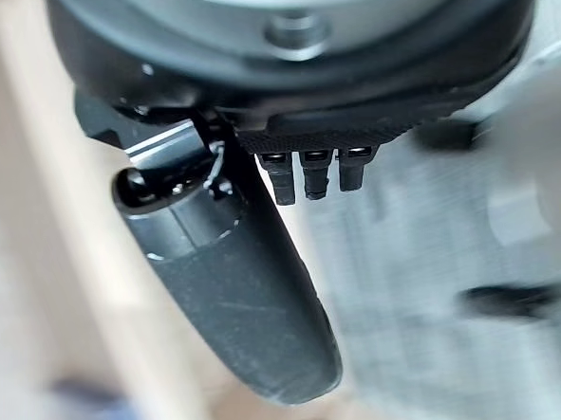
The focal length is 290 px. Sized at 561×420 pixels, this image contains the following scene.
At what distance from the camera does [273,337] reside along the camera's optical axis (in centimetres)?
7.6

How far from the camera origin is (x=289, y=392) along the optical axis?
0.281ft

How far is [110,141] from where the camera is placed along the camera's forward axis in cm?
6.2

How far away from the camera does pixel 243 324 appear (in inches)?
2.86

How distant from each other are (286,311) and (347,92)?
5.4cm

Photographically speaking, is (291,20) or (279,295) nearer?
(291,20)

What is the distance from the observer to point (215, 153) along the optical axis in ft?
0.200

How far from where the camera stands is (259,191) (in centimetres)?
7.1

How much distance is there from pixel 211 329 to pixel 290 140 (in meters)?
0.053

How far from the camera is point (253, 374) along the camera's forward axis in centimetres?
8.1

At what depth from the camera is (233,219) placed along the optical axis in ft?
0.206

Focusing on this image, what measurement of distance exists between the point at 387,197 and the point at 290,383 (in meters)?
0.617

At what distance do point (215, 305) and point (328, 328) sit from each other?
0.042m

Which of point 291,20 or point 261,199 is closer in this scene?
point 291,20

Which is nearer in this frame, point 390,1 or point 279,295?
point 390,1

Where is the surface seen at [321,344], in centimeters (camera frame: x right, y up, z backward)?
(1.2, -4.1, -8.4)

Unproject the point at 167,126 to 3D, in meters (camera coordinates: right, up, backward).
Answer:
(-0.022, 0.016, -0.057)

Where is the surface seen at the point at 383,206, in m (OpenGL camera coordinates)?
(0.239, 0.009, -0.656)

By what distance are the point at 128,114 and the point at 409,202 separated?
0.649 m

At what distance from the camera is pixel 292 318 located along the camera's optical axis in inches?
3.00

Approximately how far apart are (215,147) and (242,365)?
0.197ft
